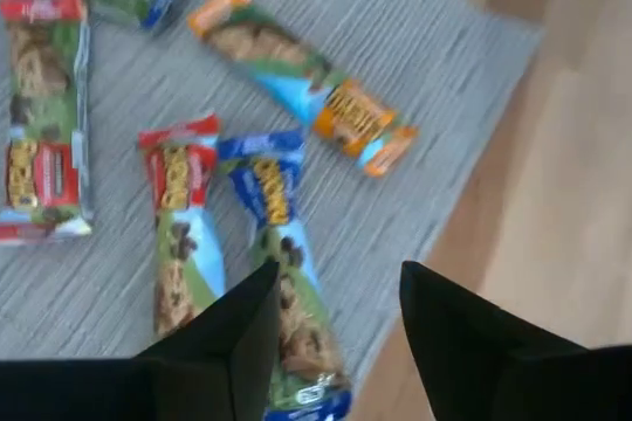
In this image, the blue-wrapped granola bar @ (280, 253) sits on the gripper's left.
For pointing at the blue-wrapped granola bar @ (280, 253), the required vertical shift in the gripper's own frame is down.
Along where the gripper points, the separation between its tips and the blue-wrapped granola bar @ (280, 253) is 2.2 in.
